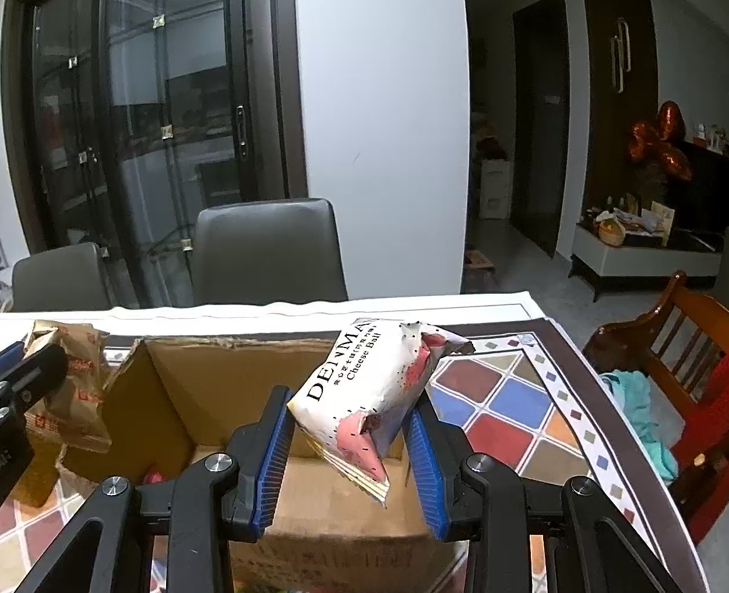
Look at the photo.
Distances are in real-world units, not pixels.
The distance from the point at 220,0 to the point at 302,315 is 1314 mm.
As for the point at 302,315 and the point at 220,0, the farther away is the point at 220,0.
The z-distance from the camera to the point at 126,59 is 1031 mm.
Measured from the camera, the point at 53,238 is 1426 mm away.
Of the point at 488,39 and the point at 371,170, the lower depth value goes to the point at 371,170.
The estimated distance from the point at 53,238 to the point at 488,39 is 4021 mm.
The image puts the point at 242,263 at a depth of 855 mm.
